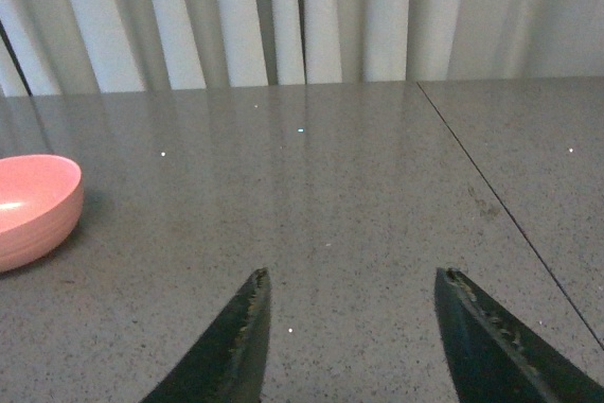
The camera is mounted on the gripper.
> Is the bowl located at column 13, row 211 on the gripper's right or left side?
Left.
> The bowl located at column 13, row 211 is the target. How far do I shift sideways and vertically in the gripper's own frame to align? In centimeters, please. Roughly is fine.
Left by 28 cm, then down by 15 cm.
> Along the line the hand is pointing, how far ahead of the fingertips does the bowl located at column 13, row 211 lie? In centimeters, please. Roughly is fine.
About 25 cm.
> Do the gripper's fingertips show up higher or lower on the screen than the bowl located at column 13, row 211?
Lower.
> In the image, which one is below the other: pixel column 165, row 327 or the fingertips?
Pixel column 165, row 327.
